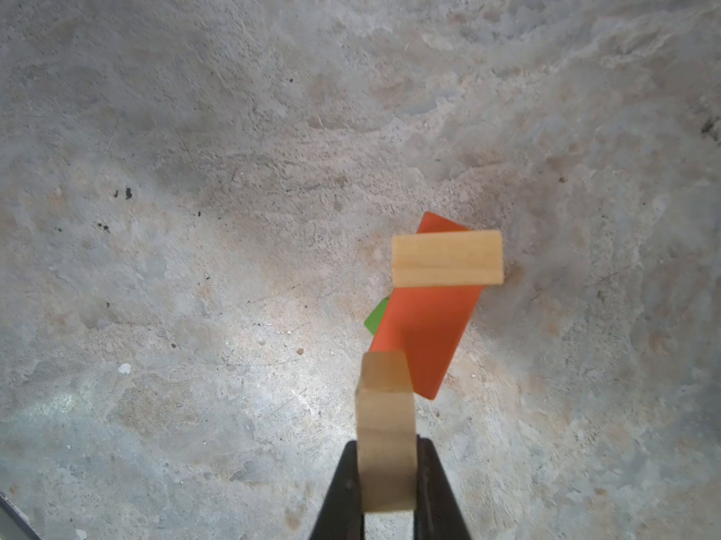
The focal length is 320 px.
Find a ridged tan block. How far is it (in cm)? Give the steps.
Location: (439, 258)
Edge pixels: (392, 261), (502, 257)
Apparent size = √((502 - 392)² + (261 - 257)²) = 110 px
Real size ≈ 3.0 cm
Distance from the camera = focal length × real size / apparent size = 320 × 3.0 / 110 = 8.7 cm
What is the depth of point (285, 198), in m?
0.19
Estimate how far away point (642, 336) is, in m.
0.16
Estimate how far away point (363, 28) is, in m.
0.18
